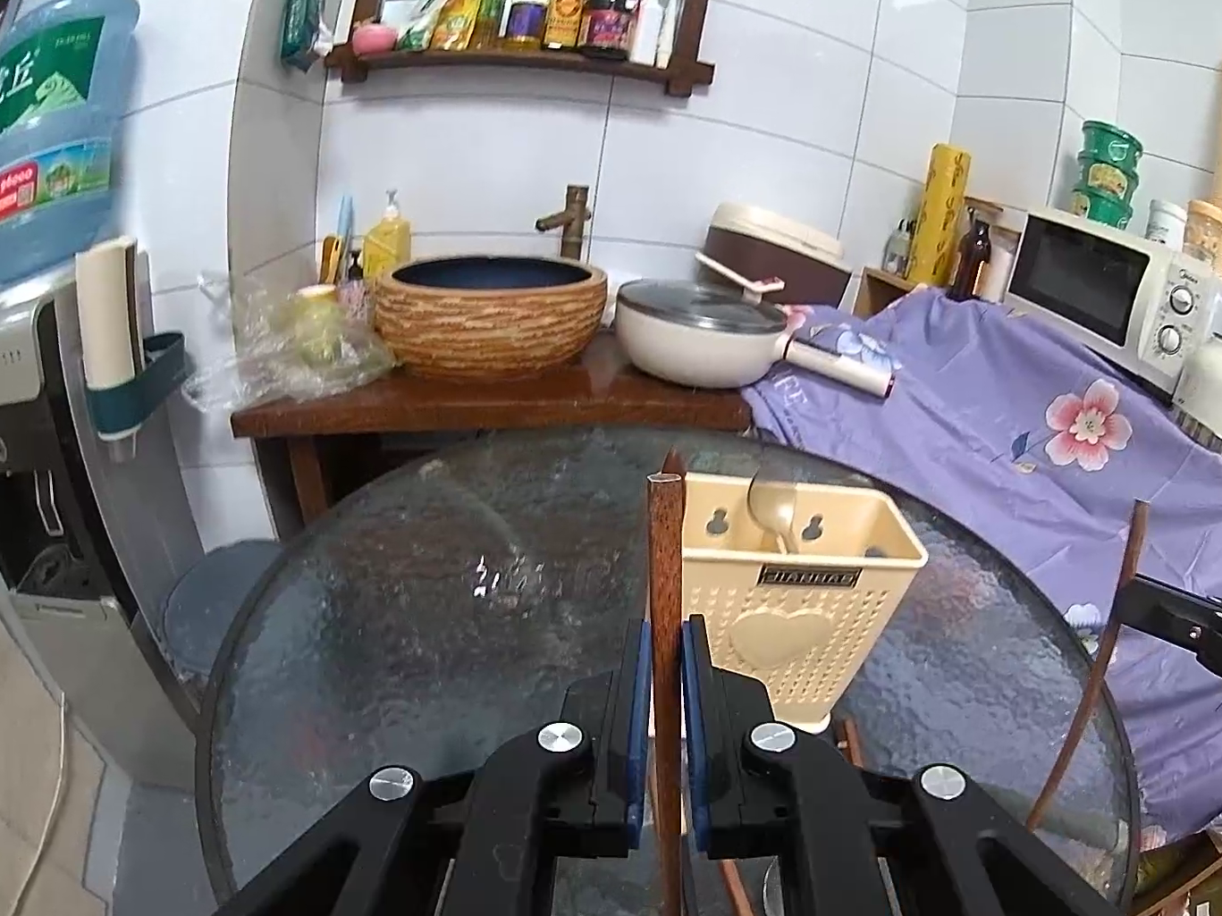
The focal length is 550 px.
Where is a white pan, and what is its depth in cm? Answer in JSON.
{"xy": [693, 334], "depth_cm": 77.2}
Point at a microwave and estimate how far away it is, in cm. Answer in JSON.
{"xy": [1119, 278], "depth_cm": 67.8}
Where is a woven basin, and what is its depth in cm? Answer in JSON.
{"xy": [469, 318], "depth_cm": 67.5}
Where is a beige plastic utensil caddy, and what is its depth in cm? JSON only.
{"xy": [792, 621], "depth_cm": 27.7}
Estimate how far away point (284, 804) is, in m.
0.226
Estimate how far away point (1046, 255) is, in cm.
83.6
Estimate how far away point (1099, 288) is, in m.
0.727
